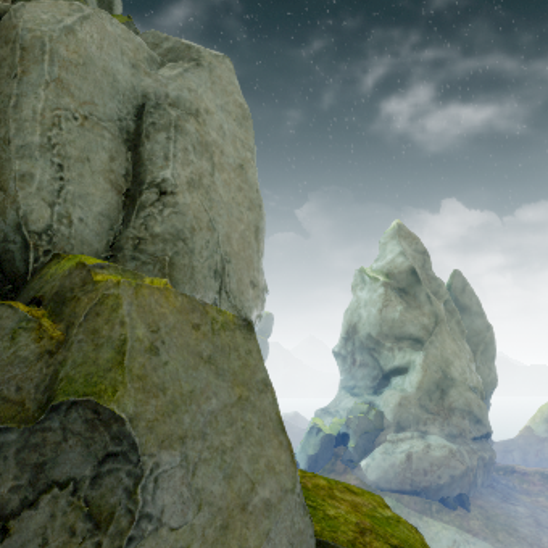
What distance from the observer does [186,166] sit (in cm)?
1326

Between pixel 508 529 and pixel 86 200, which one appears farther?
pixel 508 529

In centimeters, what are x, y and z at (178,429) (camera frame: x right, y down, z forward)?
(-127, 209, 791)

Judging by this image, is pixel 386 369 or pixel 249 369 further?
pixel 386 369

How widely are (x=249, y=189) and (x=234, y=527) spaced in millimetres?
10341

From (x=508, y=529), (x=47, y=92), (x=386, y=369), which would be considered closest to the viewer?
(x=47, y=92)

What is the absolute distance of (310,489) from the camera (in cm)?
1168

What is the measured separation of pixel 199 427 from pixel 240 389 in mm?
1119

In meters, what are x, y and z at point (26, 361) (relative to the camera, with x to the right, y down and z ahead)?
(-3.33, 1.11, 7.96)

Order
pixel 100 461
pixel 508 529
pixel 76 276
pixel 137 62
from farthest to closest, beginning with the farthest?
pixel 508 529 > pixel 137 62 > pixel 76 276 > pixel 100 461

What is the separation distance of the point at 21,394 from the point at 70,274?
2.23 metres

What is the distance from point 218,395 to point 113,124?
23.9 ft

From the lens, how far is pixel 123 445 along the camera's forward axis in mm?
7383

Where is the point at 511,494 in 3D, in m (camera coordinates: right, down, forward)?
(22.53, 20.26, 49.18)

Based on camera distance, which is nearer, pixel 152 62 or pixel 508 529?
pixel 152 62

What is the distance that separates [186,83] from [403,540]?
12.3 meters

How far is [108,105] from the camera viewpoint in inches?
488

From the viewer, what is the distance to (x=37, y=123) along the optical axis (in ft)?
35.8

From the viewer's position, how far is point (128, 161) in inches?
500

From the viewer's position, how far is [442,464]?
44878mm

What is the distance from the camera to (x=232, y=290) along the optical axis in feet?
46.1

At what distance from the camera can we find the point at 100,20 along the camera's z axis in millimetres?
12305

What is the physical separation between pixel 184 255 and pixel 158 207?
4.29ft
